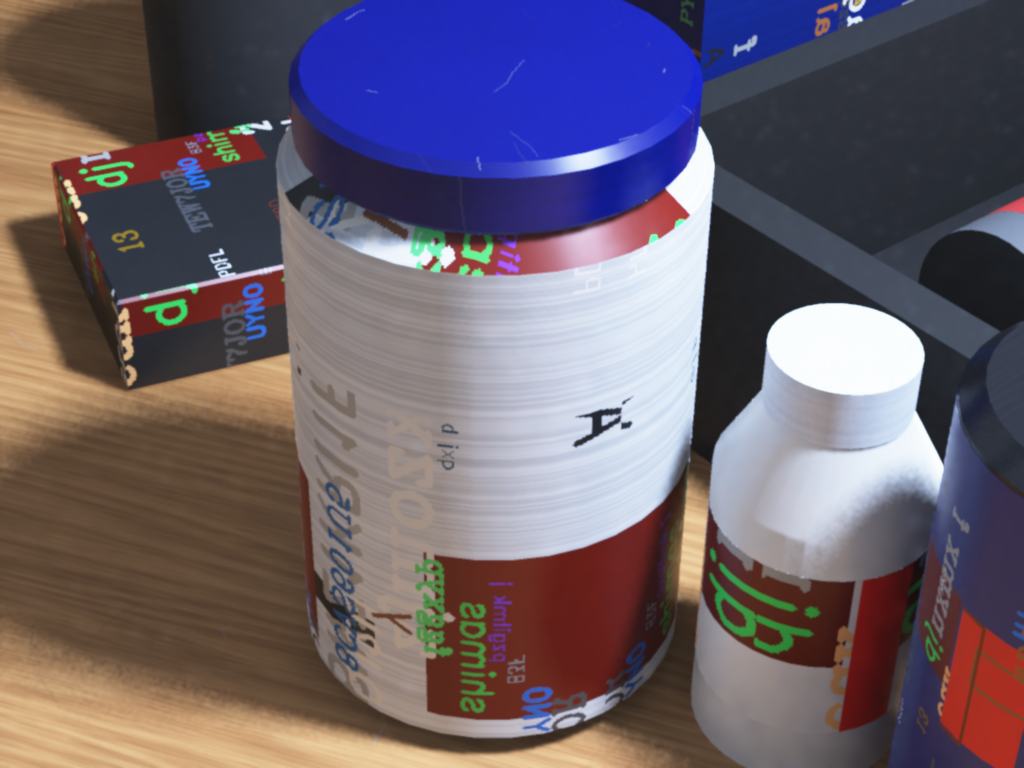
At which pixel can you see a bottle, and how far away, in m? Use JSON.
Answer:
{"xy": [816, 546], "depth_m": 0.375}

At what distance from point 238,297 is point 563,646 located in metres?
0.163

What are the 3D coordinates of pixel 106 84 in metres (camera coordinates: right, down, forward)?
(-0.138, -0.102, 0.661)

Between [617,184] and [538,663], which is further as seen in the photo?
[538,663]

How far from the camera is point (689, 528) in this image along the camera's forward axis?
480mm

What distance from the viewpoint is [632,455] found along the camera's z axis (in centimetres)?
38.2

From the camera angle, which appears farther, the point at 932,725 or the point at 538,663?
the point at 538,663

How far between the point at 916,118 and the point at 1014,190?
6.7 centimetres

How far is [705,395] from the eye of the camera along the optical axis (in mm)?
491

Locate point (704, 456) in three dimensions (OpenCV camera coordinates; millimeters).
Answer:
(50, 19, 501)

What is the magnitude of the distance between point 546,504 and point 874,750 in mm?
97

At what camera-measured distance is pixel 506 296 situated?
1.139 ft

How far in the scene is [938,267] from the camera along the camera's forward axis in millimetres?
515

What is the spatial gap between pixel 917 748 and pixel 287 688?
14.6 centimetres

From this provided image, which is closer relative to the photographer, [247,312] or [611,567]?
[611,567]

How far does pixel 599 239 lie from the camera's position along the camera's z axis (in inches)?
13.74

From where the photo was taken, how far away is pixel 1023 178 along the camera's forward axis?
0.608 metres

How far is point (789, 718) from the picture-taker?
40.4 centimetres

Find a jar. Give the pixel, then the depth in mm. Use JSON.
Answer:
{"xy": [493, 350], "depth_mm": 354}
